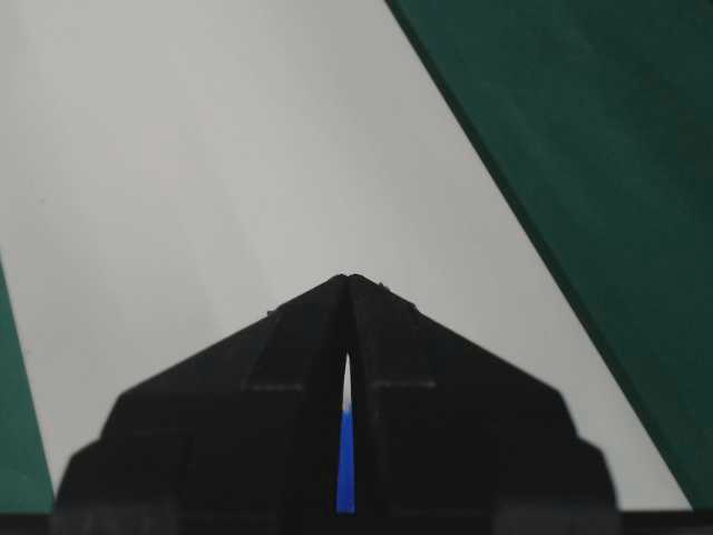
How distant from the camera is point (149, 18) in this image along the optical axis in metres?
0.407

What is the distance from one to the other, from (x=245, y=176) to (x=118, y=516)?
30.5cm

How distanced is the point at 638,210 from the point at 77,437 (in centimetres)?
28.4

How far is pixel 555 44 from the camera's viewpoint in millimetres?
408

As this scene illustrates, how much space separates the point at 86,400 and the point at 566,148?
10.57 inches

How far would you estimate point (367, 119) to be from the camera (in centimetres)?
36.5

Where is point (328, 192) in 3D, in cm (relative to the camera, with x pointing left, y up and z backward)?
(1.2, 4.1, -35.0)

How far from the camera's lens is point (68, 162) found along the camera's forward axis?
375 millimetres

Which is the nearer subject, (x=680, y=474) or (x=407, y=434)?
(x=407, y=434)

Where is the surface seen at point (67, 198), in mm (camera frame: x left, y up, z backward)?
(144, 40, -366)

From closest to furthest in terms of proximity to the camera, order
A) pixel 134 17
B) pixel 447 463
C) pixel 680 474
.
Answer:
1. pixel 447 463
2. pixel 680 474
3. pixel 134 17

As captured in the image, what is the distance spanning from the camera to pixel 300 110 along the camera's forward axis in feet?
1.218

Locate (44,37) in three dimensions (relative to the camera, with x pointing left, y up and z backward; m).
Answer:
(0.176, 0.138, -0.414)

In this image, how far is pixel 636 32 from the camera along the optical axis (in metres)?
0.401

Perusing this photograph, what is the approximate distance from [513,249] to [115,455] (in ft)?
0.913

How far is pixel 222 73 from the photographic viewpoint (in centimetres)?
38.7

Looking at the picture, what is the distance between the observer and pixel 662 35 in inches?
15.66

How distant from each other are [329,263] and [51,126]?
175mm

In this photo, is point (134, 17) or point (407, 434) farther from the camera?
point (134, 17)

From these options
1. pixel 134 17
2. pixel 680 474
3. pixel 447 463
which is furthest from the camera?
pixel 134 17

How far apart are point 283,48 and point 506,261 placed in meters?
0.169

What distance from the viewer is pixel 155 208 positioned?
0.357m
